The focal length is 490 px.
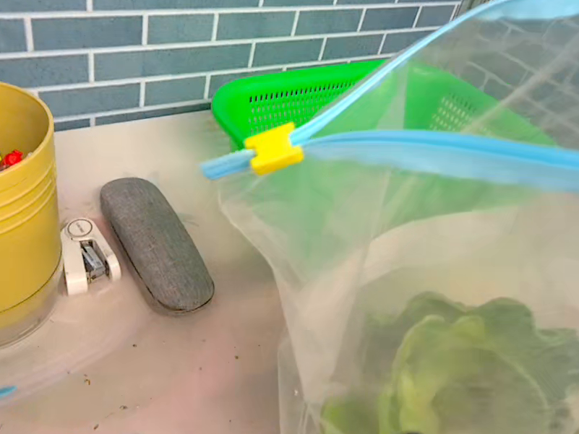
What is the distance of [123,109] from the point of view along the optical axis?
23.76 inches

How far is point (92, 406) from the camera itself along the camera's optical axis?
35.5 cm

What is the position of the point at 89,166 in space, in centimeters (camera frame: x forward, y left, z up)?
(52.8, 22.2, 5.3)

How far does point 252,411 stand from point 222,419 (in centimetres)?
2.3

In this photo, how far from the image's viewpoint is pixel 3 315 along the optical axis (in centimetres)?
34.3

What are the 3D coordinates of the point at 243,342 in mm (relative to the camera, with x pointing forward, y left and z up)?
(418, 40, -97)

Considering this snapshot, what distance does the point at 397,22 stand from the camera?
2.592ft

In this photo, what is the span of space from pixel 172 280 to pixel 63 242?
10.7 centimetres

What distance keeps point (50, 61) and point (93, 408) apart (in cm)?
35.1

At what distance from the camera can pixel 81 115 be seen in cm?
57.5

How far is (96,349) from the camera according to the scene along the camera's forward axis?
38.5 cm

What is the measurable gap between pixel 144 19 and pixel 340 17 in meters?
0.306

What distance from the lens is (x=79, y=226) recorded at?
0.434m

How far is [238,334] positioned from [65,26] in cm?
35.6

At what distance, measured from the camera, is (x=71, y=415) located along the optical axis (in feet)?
1.140

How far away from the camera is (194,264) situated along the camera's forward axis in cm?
42.1

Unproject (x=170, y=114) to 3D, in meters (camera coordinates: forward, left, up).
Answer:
(0.649, 0.165, 0.132)
